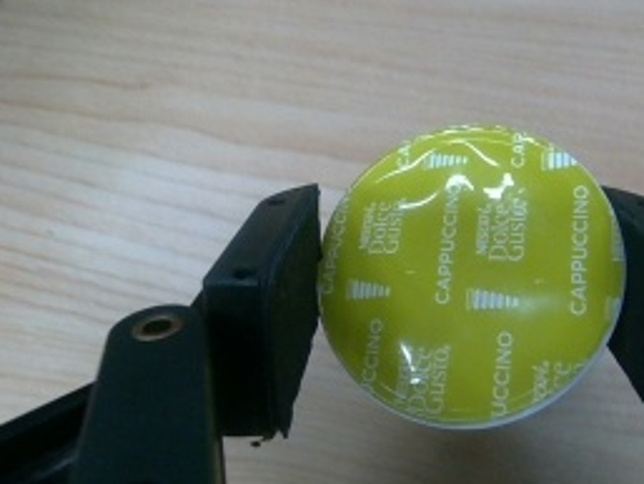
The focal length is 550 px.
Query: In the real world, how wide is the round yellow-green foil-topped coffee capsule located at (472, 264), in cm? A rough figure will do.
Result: 5 cm
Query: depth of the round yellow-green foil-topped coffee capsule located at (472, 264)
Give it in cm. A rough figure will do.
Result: 8 cm
